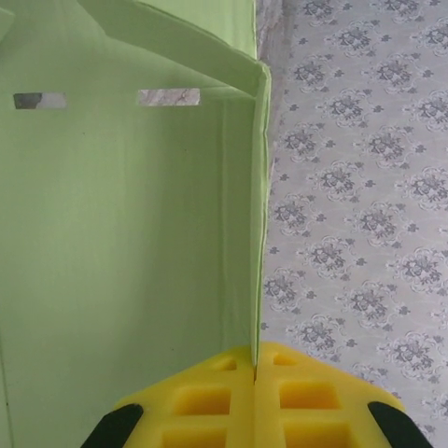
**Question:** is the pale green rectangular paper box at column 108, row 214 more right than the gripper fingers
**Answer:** No

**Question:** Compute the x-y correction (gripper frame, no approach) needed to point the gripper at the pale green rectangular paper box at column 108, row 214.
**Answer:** Left 5.1 centimetres; up 2.0 centimetres.

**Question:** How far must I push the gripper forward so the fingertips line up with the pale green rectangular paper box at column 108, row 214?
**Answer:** Approximately 4.9 centimetres.

